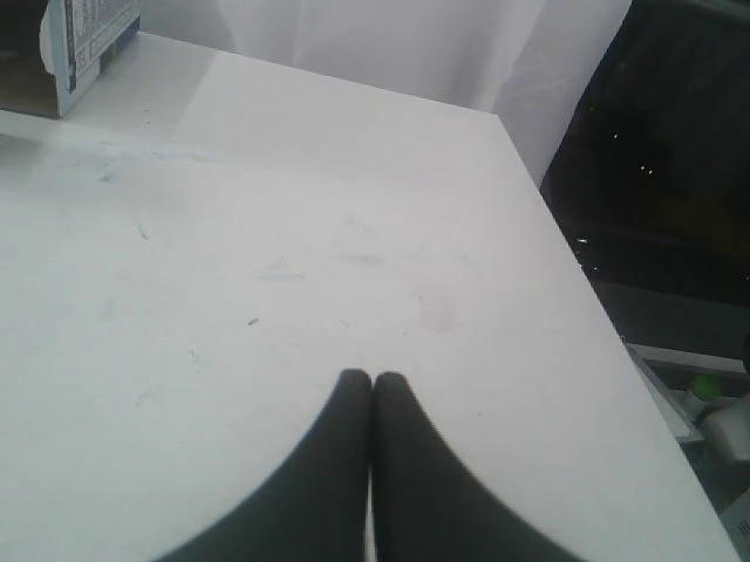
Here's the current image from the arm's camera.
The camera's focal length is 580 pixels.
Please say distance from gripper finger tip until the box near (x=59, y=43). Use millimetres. around 446 millimetres
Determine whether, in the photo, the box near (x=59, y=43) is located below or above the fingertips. above
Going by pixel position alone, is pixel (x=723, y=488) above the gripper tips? no
